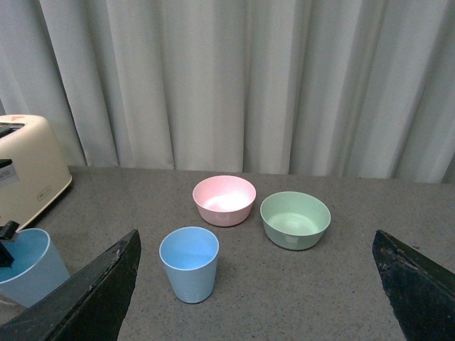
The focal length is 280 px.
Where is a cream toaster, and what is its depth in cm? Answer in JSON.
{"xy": [28, 171], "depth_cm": 50.6}
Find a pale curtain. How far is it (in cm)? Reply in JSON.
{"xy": [234, 85], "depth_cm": 58.6}
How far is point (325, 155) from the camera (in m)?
0.670
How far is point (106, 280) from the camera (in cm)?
7.6
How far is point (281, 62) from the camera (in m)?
0.556
